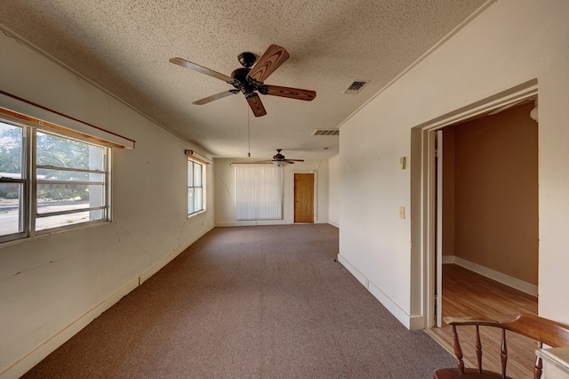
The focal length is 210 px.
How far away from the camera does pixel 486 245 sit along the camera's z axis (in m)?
3.20

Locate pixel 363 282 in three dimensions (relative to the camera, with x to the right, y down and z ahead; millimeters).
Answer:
(1051, 1240, 2865)

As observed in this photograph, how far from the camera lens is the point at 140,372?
1530 mm

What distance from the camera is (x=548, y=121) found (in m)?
0.98

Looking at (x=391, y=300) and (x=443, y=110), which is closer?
(x=443, y=110)

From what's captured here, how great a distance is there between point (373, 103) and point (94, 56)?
2.74 m

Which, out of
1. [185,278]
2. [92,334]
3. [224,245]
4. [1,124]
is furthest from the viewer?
[224,245]

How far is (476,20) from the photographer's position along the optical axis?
4.41 feet

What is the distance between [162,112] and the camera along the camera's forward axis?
3.01 meters

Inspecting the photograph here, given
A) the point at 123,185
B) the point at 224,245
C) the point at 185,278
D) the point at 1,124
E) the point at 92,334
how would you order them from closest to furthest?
the point at 1,124
the point at 92,334
the point at 123,185
the point at 185,278
the point at 224,245

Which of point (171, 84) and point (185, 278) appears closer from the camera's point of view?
point (171, 84)

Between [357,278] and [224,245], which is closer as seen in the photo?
[357,278]

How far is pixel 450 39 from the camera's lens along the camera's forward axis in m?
1.53

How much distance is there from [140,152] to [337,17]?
115 inches

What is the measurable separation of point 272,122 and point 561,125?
3.01 meters

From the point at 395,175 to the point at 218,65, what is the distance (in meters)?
1.97

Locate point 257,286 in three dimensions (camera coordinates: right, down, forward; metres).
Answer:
(-0.36, 1.30, 2.86)

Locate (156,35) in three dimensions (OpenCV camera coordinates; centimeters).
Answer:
(-90, -108, 150)

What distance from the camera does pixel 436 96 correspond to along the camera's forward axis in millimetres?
1654

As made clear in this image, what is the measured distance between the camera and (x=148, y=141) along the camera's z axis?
3205mm

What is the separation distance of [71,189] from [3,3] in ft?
4.61

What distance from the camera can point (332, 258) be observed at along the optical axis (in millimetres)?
4016

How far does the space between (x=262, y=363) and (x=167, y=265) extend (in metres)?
2.82
